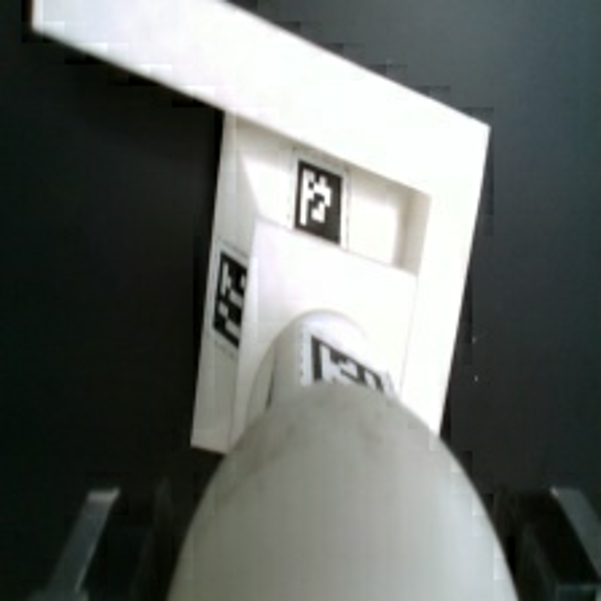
| the surface at (x=299, y=186) camera depth | 0.179 meters. |
| the surface at (x=55, y=387) depth value | 0.193 meters. |
| camera depth of the surface at (x=183, y=328) | 0.196 meters. |
| range to the surface at (x=368, y=95) | 0.163 meters. |
| camera-to-surface at (x=73, y=30) distance | 0.146 meters. |
